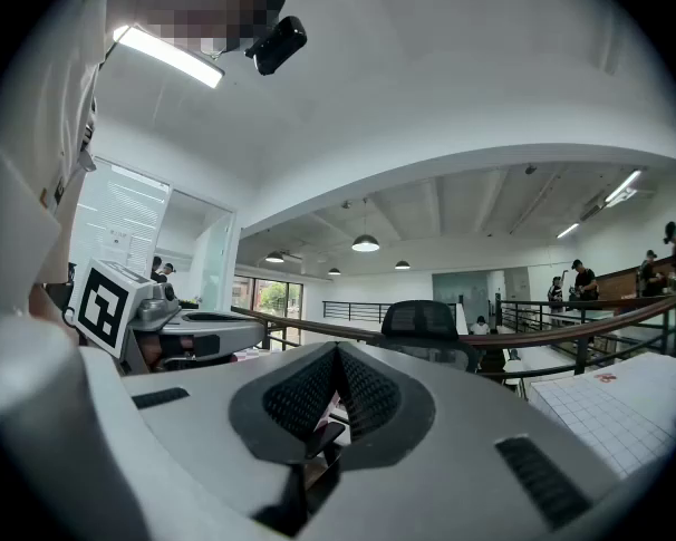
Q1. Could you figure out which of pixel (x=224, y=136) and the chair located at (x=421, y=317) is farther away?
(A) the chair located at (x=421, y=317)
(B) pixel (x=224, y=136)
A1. (B)

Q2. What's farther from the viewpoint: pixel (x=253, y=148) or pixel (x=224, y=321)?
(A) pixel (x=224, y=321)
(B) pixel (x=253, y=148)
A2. (B)

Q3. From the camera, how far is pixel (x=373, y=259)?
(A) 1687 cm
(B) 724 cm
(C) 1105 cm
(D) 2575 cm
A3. (B)

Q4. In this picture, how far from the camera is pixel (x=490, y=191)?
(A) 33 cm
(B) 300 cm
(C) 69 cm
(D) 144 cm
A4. (B)

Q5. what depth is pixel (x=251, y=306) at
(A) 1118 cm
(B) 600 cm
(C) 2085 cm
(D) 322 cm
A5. (B)

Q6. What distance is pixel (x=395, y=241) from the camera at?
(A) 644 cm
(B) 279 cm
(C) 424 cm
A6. (A)

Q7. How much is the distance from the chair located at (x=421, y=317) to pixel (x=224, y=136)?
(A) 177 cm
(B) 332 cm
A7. (B)

